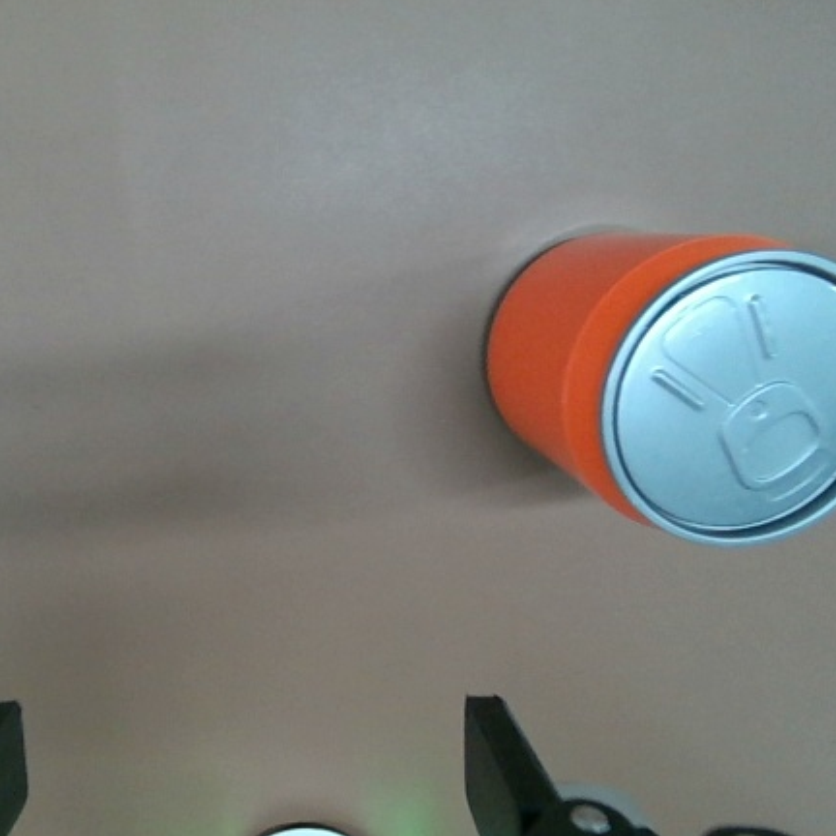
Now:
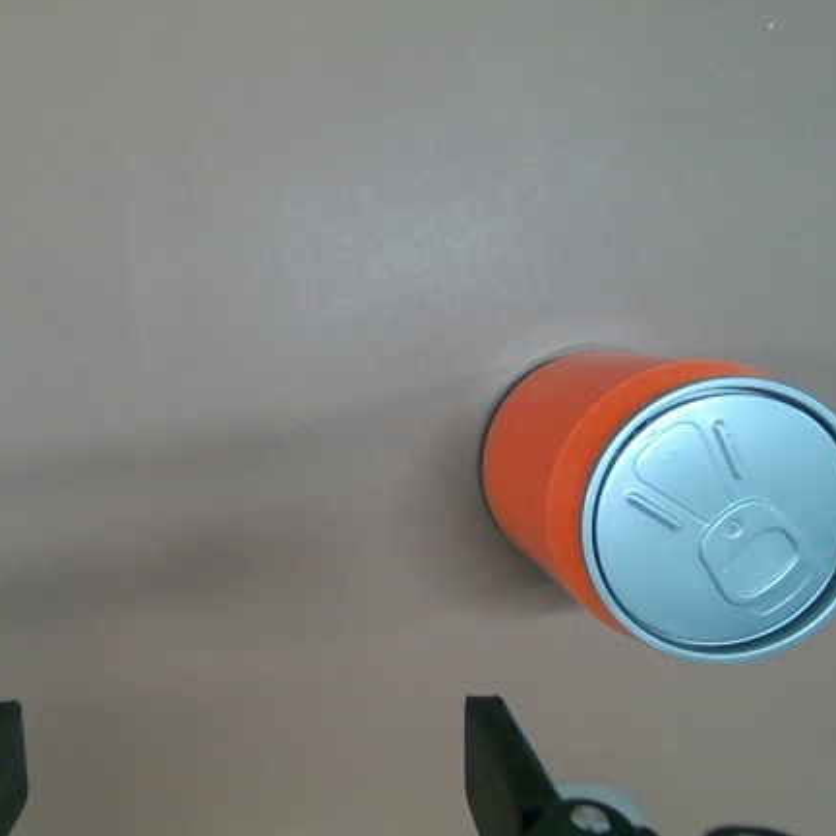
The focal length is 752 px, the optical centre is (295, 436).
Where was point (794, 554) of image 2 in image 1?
[814, 438]
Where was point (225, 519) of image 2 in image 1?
[219, 401]
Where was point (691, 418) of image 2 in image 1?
[726, 293]
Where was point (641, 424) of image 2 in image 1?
[672, 300]
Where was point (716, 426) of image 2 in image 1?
[752, 302]
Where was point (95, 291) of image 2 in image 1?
[81, 149]
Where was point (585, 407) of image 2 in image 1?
[610, 283]
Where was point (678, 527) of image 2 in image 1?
[702, 408]
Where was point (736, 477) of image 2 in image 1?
[766, 356]
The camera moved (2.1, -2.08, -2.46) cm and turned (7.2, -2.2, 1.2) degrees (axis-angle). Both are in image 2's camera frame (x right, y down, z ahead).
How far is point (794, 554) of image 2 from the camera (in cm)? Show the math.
In image 1: (814, 438)
Lens distortion: small
Corrected for the turn = (814, 438) rotated by (-7.2, 2.2, -1.2) degrees = (863, 523)
Parallax in x = 863 - 794 = 69 px
Pixels from centre = 863 - 295 = 568 px
Depth = (focal length * move right - pixels from centre * move ahead) / parallax = (752 * 2.1 - 568 * (-2.46)) / 69 = (1579.2 - (-1397.28)) / 69 = 2976.48 / 69 = 43.1 cm
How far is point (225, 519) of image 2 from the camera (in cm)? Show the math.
In image 1: (219, 401)
Lens distortion: small
Corrected for the turn = (219, 401) rotated by (-7.2, 2.2, -1.2) degrees = (248, 497)
Parallax in x = 248 - 225 = 23 px
Pixels from centre = 248 - 295 = -47 px
Depth = (focal length * move right - pixels from centre * move ahead) / parallax = (752 * 2.1 - (-47) * (-2.46)) / 23 = (1579.2 - 115.62) / 23 = 1463.58 / 23 = 63.6 cm
